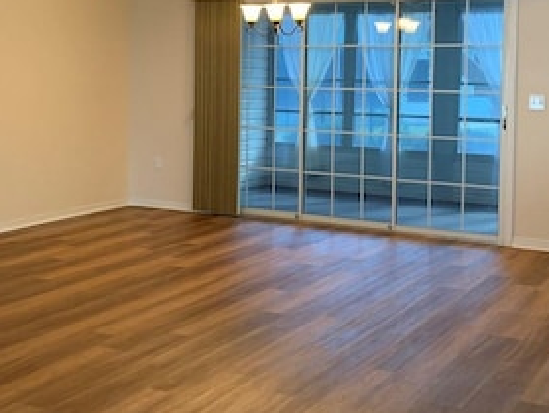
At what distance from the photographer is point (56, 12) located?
26.1ft

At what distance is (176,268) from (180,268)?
3 centimetres

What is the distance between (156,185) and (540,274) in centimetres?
422

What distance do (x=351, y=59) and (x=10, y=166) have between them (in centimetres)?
340

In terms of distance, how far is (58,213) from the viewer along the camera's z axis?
8.34 metres

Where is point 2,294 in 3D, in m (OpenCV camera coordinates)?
(-1.80, 0.58, 5.59)

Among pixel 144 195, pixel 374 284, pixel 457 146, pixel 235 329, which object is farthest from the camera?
pixel 144 195

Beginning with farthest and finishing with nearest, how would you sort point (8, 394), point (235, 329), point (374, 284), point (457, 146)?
1. point (457, 146)
2. point (374, 284)
3. point (235, 329)
4. point (8, 394)

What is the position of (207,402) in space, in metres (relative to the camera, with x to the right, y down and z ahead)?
(-0.31, 0.88, 3.96)

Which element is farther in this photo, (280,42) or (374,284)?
(280,42)

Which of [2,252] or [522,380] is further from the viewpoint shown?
[2,252]

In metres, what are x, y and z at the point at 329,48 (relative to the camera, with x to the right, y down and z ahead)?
(0.54, -1.57, 8.38)

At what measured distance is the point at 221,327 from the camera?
16.6 ft

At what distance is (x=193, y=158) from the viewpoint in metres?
8.99

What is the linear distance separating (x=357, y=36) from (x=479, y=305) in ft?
11.1

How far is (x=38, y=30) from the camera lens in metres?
7.74

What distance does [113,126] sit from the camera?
9.06 meters

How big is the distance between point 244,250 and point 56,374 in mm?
3183

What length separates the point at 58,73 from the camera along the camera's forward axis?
8085mm

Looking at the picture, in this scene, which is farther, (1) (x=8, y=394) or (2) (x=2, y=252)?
(2) (x=2, y=252)

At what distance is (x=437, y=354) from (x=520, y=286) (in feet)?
5.93

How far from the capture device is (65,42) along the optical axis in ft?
26.7

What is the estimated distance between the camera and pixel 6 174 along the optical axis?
7.57 m
